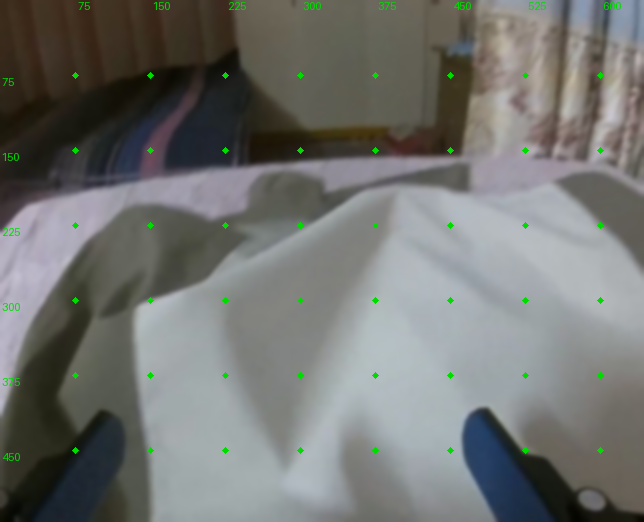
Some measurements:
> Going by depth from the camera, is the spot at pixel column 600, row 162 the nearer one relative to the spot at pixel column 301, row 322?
no
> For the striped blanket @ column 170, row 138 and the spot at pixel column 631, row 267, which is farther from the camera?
the striped blanket @ column 170, row 138
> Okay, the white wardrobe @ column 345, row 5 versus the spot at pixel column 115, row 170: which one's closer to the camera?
the spot at pixel column 115, row 170
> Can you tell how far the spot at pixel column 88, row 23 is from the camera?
approximately 2.43m
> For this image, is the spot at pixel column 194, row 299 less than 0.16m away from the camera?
no
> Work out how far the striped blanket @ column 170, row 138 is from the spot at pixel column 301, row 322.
approximately 1.31m
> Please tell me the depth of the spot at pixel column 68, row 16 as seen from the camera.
approximately 2.35m
